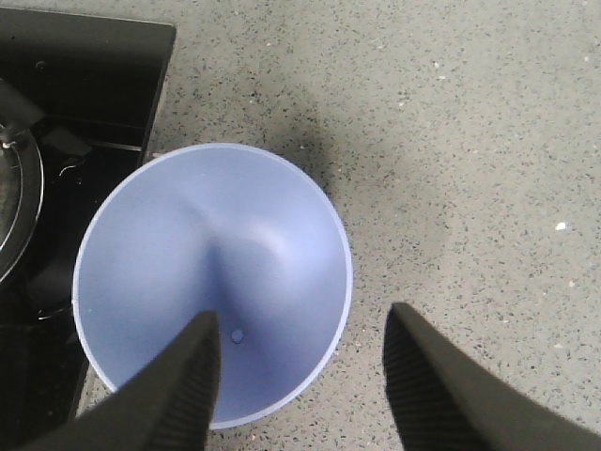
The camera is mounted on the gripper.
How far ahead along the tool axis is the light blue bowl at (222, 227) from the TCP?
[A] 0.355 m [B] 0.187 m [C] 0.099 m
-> B
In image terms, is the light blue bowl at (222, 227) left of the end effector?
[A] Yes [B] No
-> A
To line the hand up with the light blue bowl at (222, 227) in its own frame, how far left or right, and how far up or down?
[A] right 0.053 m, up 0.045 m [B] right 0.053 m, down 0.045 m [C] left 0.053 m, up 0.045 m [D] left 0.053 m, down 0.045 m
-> D
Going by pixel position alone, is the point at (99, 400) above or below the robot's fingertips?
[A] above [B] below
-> B
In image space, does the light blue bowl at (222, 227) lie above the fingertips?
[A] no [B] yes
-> B
